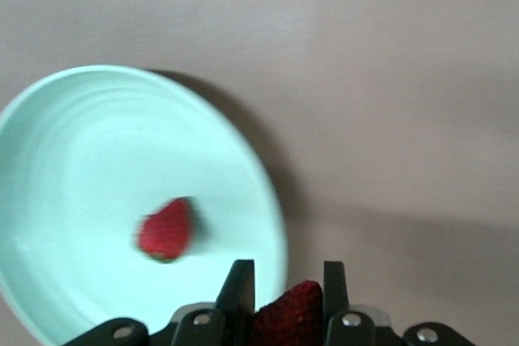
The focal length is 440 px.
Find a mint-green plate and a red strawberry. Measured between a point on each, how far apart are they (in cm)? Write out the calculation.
Mint-green plate: pixel (99, 143), depth: about 27.0 cm
Red strawberry: pixel (167, 230), depth: about 24.9 cm
Offset across the image: about 7.0 cm
Depth offset = 27.0 - 24.9 = 2.1 cm
Total distance = sqrt(offset across the image^2 + depth offset^2) = sqrt(7.0^2 + 2.1^2) = 7.3 cm
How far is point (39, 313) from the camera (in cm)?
28.5
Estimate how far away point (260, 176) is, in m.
0.23
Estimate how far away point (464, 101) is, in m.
0.22
